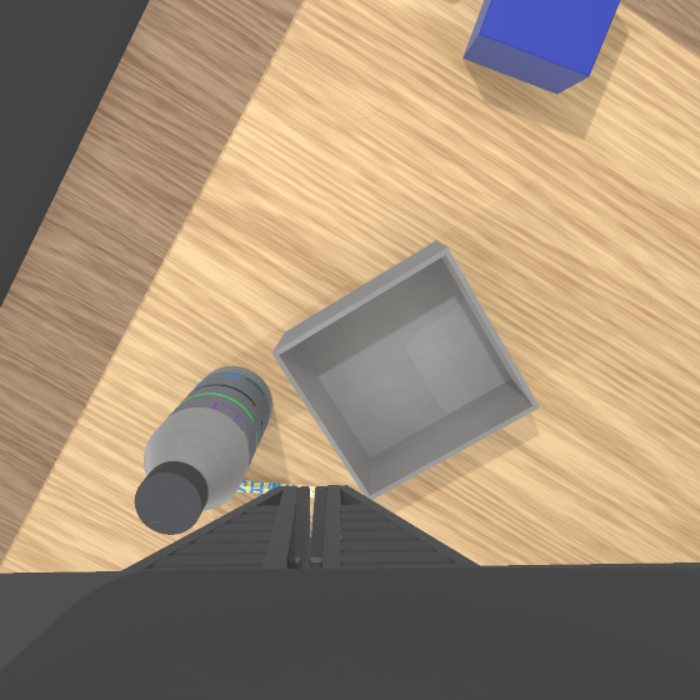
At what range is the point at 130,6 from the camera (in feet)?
3.170

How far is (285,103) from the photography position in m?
0.393

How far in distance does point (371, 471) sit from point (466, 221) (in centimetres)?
16.6

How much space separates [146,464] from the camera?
12.80 inches

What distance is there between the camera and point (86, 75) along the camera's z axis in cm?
95.9

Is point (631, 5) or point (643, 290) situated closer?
point (643, 290)

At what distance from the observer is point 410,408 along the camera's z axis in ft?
1.411

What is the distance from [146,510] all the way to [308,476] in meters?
0.165

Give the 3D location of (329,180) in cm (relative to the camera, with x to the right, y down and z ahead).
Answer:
(-1.3, -10.3, 40.2)

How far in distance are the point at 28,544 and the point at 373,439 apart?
255 mm

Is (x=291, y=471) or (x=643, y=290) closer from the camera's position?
(x=643, y=290)

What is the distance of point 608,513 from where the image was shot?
1.463ft

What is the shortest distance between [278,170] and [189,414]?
0.161 m

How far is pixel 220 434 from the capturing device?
32.8cm

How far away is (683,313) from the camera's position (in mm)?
414

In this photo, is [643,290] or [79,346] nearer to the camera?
[643,290]

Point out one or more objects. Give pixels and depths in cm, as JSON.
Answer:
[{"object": "bin", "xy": [404, 371], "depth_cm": 42.5}, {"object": "block", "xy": [541, 39], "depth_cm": 32.7}, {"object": "bottle", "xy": [203, 449], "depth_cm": 31.6}]

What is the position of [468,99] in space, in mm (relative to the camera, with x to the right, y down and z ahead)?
(70, -148, 390)
